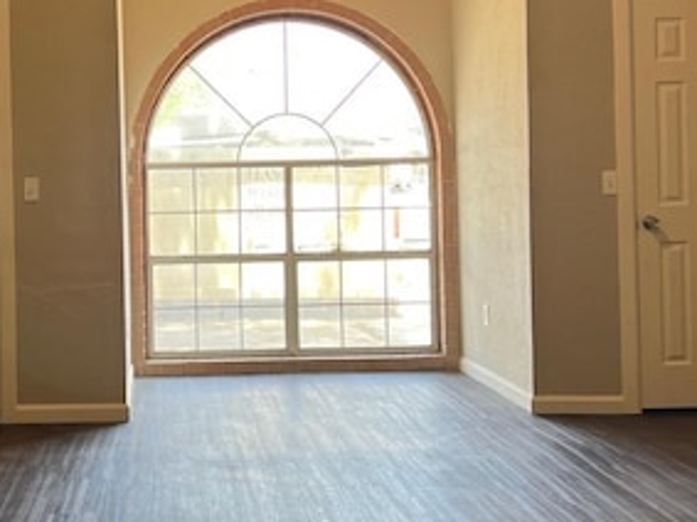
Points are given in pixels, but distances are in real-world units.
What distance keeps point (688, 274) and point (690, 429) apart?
30.7 inches

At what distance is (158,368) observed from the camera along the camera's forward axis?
6.46 meters

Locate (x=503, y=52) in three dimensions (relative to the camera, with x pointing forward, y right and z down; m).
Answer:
(5.59, 0.80, -1.09)

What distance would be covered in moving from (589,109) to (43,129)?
2612 millimetres

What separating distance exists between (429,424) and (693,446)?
1.10 metres

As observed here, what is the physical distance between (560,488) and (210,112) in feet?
12.1

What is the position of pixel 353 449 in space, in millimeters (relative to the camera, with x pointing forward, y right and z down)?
(4443, 10, 780)

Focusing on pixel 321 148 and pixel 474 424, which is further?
pixel 321 148

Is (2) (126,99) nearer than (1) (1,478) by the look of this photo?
No

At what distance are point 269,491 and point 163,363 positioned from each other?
2.87 metres

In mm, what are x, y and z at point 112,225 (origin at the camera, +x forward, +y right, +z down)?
(4896, -1128, -169)

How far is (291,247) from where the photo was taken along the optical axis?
6.78 meters

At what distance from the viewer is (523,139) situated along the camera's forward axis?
525cm

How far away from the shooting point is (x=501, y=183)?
5.70 metres

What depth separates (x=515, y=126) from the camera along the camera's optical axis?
5.38m

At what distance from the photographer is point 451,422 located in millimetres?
5023

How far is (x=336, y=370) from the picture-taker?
6612 millimetres

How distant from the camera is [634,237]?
5.22m

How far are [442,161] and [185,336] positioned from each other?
77.5 inches

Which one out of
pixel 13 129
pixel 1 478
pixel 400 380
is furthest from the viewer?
pixel 400 380

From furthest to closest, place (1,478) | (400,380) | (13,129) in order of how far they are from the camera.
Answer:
(400,380) > (13,129) > (1,478)

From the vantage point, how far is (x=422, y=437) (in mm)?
4690

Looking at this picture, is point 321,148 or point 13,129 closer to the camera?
point 13,129
